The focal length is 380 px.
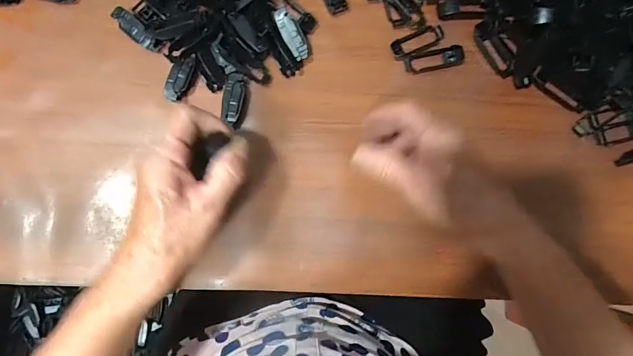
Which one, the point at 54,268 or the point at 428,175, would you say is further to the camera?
the point at 54,268

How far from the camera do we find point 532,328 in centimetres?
30.0

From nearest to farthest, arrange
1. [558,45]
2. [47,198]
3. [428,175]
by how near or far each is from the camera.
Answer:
[428,175] < [47,198] < [558,45]

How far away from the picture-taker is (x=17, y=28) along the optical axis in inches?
13.00

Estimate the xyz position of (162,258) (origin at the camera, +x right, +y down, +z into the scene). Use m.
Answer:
(-0.096, 0.050, 0.232)

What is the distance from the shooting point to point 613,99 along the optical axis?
36.6 cm

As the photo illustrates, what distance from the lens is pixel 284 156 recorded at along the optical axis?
0.344 metres

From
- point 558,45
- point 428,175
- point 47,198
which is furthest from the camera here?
point 558,45

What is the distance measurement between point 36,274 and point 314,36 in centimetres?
32.9

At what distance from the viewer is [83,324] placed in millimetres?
233

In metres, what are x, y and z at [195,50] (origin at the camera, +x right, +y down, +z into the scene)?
(-0.108, -0.114, 0.329)

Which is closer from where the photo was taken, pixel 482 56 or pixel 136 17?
pixel 136 17

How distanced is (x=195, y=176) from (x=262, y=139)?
0.105 metres

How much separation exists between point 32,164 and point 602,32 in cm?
52.4

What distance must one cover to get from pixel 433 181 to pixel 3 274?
1.197 feet

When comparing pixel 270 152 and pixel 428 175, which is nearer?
pixel 428 175

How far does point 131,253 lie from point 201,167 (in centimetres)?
6.9

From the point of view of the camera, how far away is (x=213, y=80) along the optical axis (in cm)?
34.0

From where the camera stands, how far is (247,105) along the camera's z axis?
1.136ft

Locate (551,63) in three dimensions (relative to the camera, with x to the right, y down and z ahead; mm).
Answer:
(225, -111, 369)

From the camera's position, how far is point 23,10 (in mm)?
332

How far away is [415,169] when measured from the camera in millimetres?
278

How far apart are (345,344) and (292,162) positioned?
0.177m
